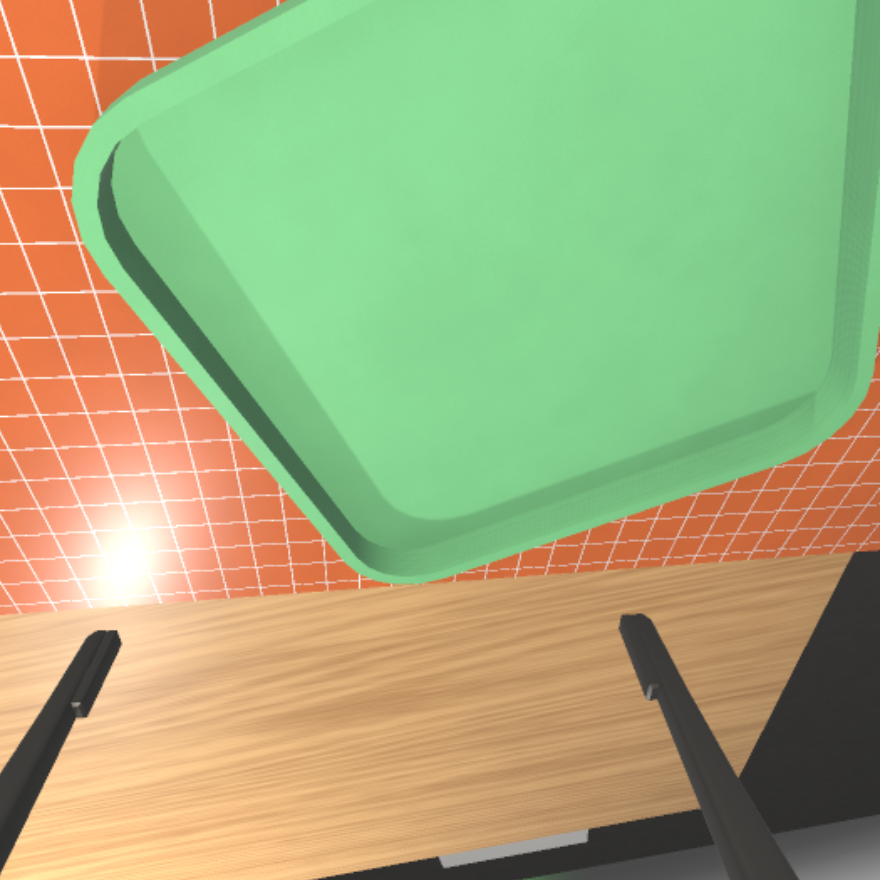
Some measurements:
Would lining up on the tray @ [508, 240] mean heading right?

Yes

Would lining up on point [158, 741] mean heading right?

No

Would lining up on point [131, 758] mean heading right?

No

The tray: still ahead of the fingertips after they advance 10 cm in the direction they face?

Yes

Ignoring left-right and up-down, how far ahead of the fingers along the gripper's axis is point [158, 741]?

18.5 cm

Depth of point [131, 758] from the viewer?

46.3 cm

